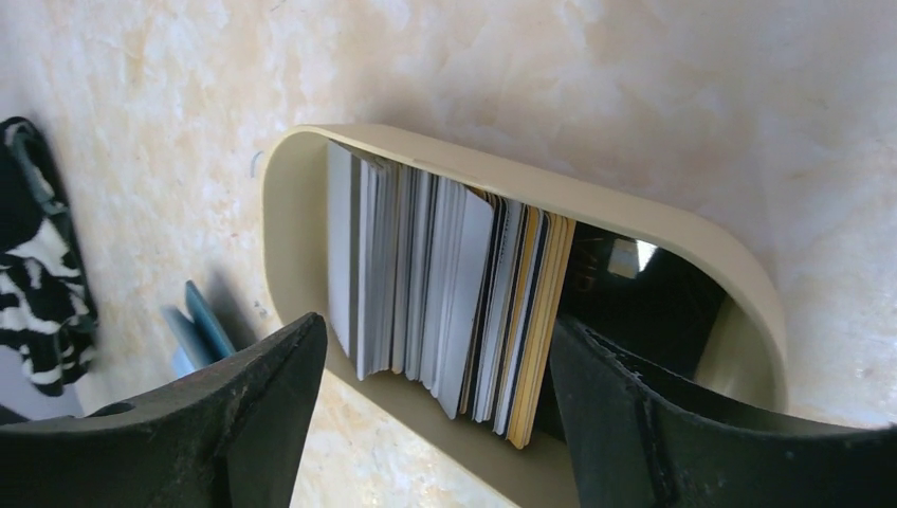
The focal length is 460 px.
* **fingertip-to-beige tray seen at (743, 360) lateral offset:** Right by 7.9 centimetres.
